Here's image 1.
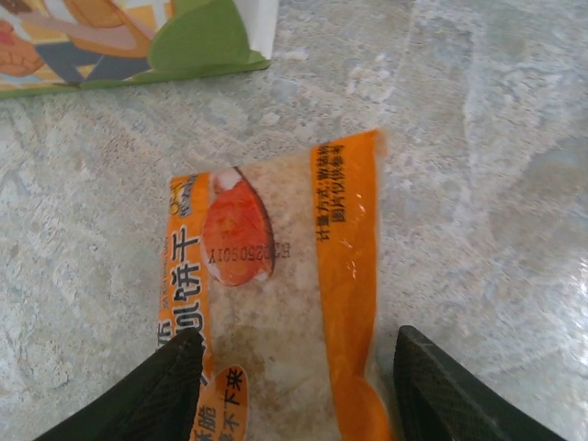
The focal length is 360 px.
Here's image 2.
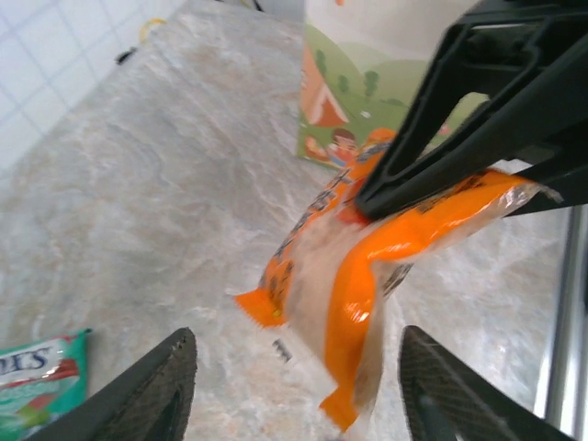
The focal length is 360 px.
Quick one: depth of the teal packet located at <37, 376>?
0.343 m

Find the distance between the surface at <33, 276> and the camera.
0.423 m

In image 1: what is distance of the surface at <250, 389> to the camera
0.092 m

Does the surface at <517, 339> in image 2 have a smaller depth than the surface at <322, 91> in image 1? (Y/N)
N

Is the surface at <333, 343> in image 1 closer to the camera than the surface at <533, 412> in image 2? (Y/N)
Y

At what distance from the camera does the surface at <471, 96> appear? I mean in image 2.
0.300 m

